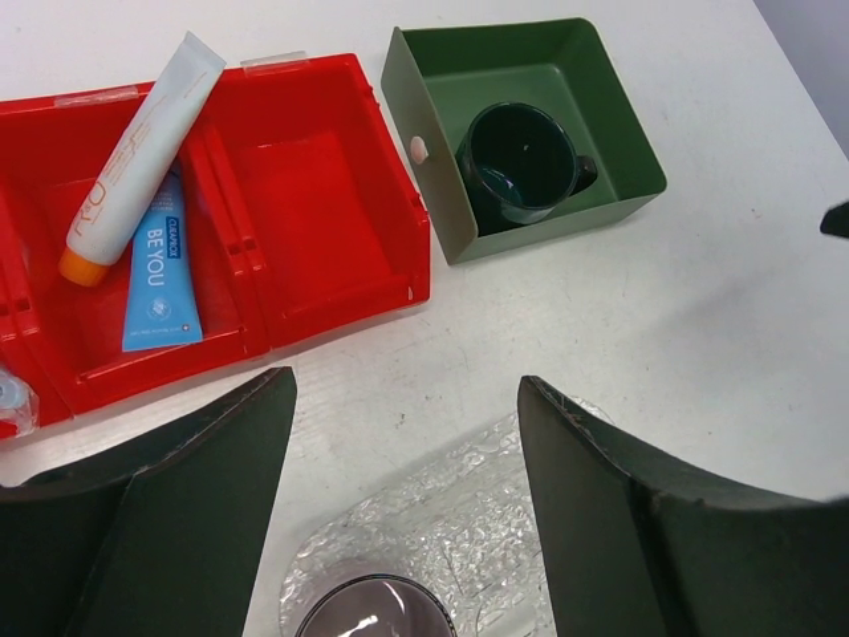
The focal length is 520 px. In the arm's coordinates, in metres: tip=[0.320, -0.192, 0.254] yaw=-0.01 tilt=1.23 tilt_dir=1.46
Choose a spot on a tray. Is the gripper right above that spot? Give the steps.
Tray: pixel (325, 199)
Where the gripper would land: (322, 451)
Offset right in the image ≈ -0.013 m
Offset up in the image ≈ 0.194 m
Image right, in the arm's axes = (cos(yaw), sin(yaw)) = (cos(-0.01), sin(-0.01)) = (1.000, -0.010)
Image up, in the arm's axes = (-sin(yaw), cos(yaw)) = (0.010, 1.000)
Move = offset right * image right + offset up * image up = -0.013 * (1.000, -0.010) + 0.194 * (0.010, 1.000) = (-0.011, 0.194) m
Goal = tip + move = (0.320, -0.192) + (-0.011, 0.194) = (0.309, 0.002) m
Distance to move = sqrt((-0.011)^2 + 0.194^2) = 0.194 m
Lined up (within 0.02 m)? 0.194 >= 0.02, so no
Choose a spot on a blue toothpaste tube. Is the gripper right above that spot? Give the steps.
Blue toothpaste tube: pixel (159, 274)
Where the gripper would land: (322, 451)
Offset right in the image ≈ -0.114 m
Offset up in the image ≈ 0.102 m
Image right, in the arm's axes = (cos(yaw), sin(yaw)) = (cos(-0.01), sin(-0.01)) = (1.000, -0.010)
Image up, in the arm's axes = (-sin(yaw), cos(yaw)) = (0.010, 1.000)
Move = offset right * image right + offset up * image up = -0.114 * (1.000, -0.010) + 0.102 * (0.010, 1.000) = (-0.113, 0.103) m
Goal = tip + move = (0.320, -0.192) + (-0.113, 0.103) = (0.207, -0.089) m
Distance to move = sqrt((-0.113)^2 + 0.103^2) = 0.153 m
Lined up (within 0.02 m)? 0.153 >= 0.02, so no
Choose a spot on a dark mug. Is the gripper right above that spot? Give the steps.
Dark mug: pixel (524, 159)
Where the gripper would land: (322, 451)
Offset right in the image ≈ 0.141 m
Offset up in the image ≈ 0.232 m
Image right, in the arm's axes = (cos(yaw), sin(yaw)) = (cos(-0.01), sin(-0.01)) = (1.000, -0.010)
Image up, in the arm's axes = (-sin(yaw), cos(yaw)) = (0.010, 1.000)
Move = offset right * image right + offset up * image up = 0.141 * (1.000, -0.010) + 0.232 * (0.010, 1.000) = (0.143, 0.231) m
Goal = tip + move = (0.320, -0.192) + (0.143, 0.231) = (0.463, 0.039) m
Distance to move = sqrt(0.143^2 + 0.231^2) = 0.272 m
Lined up (within 0.02 m)? 0.272 >= 0.02, so no
